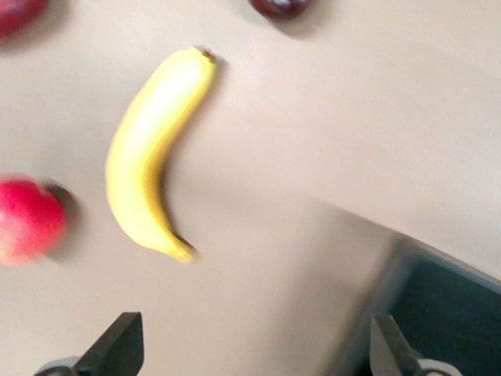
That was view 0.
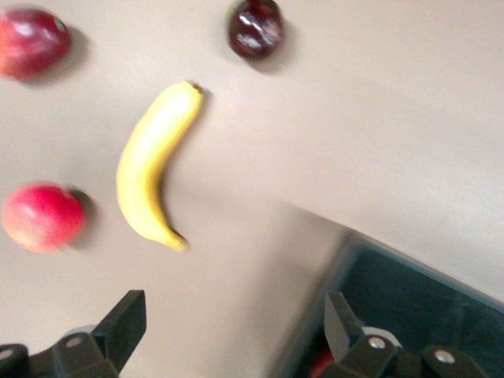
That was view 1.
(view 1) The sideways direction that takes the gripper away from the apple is right.
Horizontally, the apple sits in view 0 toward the left.
